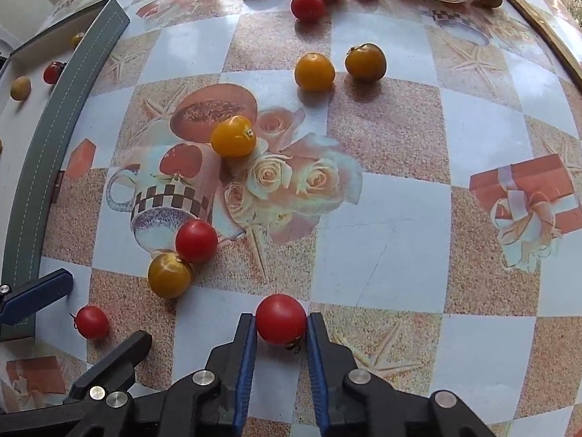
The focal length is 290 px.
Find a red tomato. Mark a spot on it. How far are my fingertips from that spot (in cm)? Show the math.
Where the fingertips would meet: pixel (281, 330), depth ≈ 12.9 cm
Red tomato: pixel (196, 240), depth ≈ 12.4 cm
Ahead = object depth - fingertip depth = 12.4 - 12.9 = -0.5 cm
Right of the fingertips ≈ -3.8 cm
Down from the fingertips ≈ -4.1 cm
Straight-line distance = √(ahead² + right² + down²) = √((-0.5)² + (-3.8)² + (-4.1)²) = 5.6 cm
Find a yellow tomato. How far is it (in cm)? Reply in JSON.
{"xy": [233, 138], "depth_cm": 12.6}
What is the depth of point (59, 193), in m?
0.16
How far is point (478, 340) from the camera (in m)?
0.11
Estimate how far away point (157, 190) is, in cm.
14.7
